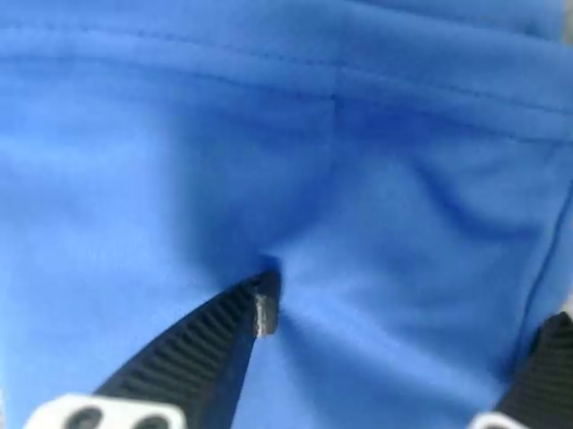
**Guess how far the surface at x=93, y=206 is from the lens. Measure in millimeters. A rough figure will do.**
125 mm

**Guess how far the surface at x=112, y=318 is from the lens. Measure in millimeters. A rough figure will do.**
132 mm

**Guess how far the surface at x=83, y=244 is from the lens. Measure in millimeters. A rough figure will do.**
128 mm

**Guess how far the surface at x=203, y=281 is from the lens. Measure in millimeters. A rough figure will do.**
126 mm

